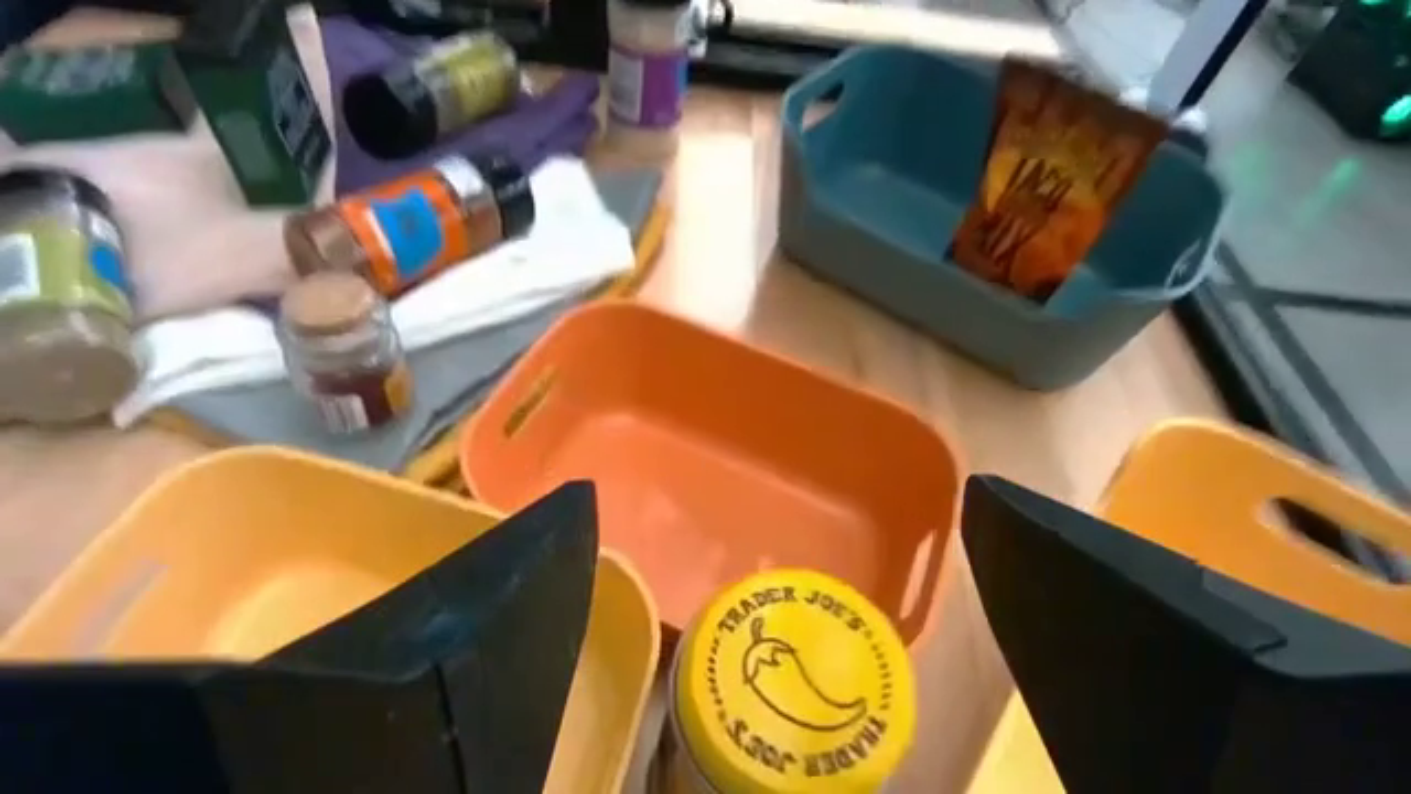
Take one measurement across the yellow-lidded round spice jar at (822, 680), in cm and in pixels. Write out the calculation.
Actual span ≈ 4.9 cm
Edge pixels: (675, 680), (913, 680)
Span in pixels = 913 − 675 = 238 px
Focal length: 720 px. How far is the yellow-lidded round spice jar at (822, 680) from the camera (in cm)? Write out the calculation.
Depth = focal length × actual span / span in pixels = 720 × 4.9 / 238 = 14.8 cm
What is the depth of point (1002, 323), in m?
0.335
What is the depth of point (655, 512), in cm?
28.5
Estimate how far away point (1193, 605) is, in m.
0.067
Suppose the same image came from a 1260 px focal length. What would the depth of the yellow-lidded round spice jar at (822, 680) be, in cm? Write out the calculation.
Depth = focal length × actual span / span in pixels = 1260 × 4.9 / 238 = 25.9 cm
